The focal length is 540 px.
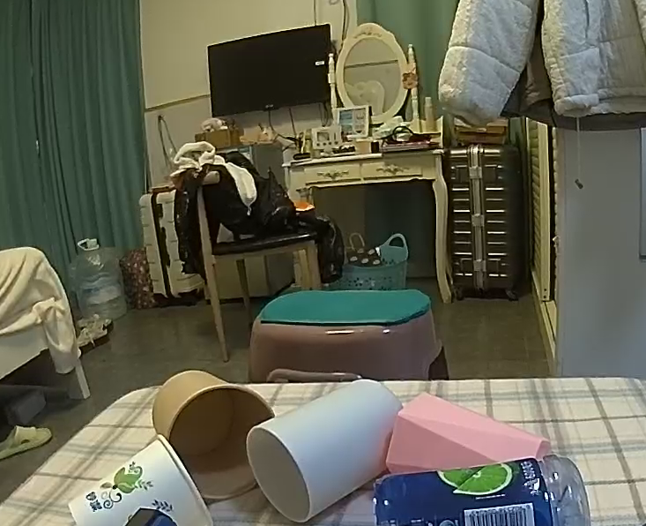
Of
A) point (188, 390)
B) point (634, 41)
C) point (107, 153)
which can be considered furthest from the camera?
point (107, 153)

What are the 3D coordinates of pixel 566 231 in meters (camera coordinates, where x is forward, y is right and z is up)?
(1.188, 0.563, 0.088)

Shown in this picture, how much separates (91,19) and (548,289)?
3413 mm

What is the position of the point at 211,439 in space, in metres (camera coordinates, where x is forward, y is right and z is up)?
(0.427, -0.096, -0.142)

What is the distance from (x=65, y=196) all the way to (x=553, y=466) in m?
3.99

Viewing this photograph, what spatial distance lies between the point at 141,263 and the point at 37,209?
1.19m

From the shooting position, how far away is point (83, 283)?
2835mm

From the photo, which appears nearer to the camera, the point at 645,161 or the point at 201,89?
the point at 645,161

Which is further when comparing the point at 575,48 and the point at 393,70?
the point at 393,70

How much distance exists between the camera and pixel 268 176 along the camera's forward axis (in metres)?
2.17

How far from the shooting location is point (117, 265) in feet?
9.93

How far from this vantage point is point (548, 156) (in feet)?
6.12

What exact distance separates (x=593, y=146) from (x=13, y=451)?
187.8 cm

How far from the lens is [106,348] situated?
2453mm

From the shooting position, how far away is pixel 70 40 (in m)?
3.42

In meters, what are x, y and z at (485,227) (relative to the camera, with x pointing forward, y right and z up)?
(2.336, 0.709, 0.170)

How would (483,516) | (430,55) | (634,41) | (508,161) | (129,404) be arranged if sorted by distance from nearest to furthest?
(483,516)
(129,404)
(634,41)
(508,161)
(430,55)

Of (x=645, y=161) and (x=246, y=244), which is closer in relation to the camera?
(x=645, y=161)

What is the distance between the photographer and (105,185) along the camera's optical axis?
350.2 centimetres

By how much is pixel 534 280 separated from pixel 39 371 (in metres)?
2.15

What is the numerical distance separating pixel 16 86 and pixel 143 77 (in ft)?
3.49

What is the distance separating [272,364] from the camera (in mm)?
918

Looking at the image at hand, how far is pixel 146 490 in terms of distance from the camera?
0.992 feet
